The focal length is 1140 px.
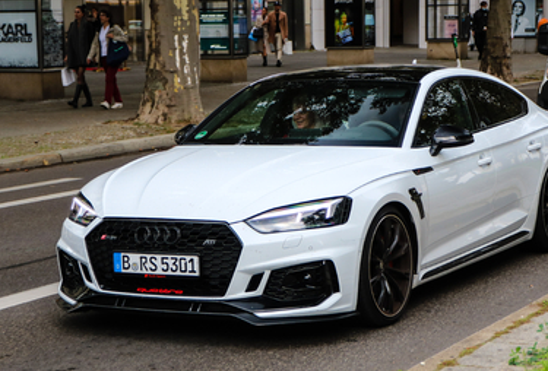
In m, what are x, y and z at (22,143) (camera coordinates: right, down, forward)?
(-3.59, -0.59, 16.27)

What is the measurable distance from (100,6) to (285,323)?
32.1 metres

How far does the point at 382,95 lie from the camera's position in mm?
7163

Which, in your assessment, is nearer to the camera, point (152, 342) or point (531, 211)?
point (152, 342)

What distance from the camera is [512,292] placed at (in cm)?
721

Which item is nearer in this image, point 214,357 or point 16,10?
point 214,357

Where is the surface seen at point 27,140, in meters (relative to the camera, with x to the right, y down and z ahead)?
(-3.59, -0.65, 16.57)

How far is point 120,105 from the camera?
21.3 metres

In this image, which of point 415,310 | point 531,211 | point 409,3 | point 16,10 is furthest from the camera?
point 409,3

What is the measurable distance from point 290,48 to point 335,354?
37.9m

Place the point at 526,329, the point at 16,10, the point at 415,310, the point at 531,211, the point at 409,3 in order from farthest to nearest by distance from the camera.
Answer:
1. the point at 409,3
2. the point at 16,10
3. the point at 531,211
4. the point at 415,310
5. the point at 526,329

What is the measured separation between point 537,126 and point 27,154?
28.9 feet

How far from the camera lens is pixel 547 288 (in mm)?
7293

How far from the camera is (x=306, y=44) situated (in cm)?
4636

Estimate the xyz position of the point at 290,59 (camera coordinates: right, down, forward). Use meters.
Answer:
(0.55, -4.34, 39.34)

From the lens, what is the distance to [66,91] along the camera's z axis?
81.8 feet

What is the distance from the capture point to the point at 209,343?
6105mm

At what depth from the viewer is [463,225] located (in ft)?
23.4

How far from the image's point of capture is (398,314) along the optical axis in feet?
21.0

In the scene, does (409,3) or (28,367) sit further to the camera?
(409,3)

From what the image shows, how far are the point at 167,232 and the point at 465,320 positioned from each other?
72.7 inches

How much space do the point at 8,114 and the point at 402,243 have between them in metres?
15.1

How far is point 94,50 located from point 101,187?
15.1 metres
